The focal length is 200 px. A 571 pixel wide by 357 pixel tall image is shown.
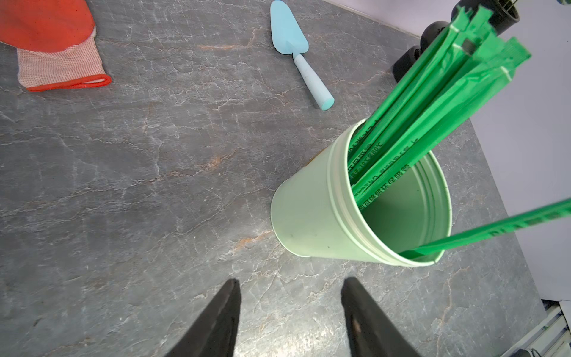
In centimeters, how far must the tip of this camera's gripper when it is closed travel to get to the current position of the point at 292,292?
17.2

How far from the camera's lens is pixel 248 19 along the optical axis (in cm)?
34.5

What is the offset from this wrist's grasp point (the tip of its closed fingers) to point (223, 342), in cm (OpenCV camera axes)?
(-2.5, 0.9, -1.9)

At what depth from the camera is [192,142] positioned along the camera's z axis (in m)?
0.25

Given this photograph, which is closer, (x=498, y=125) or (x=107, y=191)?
(x=107, y=191)

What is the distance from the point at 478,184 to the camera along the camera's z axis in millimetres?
488

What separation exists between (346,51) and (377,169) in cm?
37.3

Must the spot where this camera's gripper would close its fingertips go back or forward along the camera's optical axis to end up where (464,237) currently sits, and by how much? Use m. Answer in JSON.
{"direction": "forward", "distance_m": 0.023}

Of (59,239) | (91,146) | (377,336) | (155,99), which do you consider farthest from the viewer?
(155,99)

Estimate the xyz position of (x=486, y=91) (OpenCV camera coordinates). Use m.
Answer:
(0.108, -0.043, 0.109)

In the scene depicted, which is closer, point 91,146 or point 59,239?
point 59,239

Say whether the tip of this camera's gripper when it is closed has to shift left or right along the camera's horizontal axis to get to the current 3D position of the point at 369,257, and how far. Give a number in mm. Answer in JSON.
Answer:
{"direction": "right", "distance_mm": 59}

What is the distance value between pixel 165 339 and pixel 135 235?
97 mm

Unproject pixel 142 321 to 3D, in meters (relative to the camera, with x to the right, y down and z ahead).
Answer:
(-0.136, 0.127, 0.187)

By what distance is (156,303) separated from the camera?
0.636 feet

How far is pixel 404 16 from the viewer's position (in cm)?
54.5

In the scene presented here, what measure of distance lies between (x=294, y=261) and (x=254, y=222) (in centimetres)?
6.9

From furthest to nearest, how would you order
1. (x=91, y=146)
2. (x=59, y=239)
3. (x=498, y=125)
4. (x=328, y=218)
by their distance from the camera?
1. (x=498, y=125)
2. (x=91, y=146)
3. (x=59, y=239)
4. (x=328, y=218)

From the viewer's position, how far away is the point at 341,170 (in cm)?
13.2

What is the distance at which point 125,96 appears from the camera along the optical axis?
23.5cm

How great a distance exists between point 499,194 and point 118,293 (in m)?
0.78

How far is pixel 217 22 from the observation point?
317 mm

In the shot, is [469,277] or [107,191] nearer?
[107,191]

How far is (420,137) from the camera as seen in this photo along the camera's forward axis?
13.4 cm

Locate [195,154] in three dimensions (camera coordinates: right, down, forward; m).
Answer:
(-0.114, -0.025, 0.247)

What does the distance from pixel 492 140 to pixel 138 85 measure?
78.0 cm
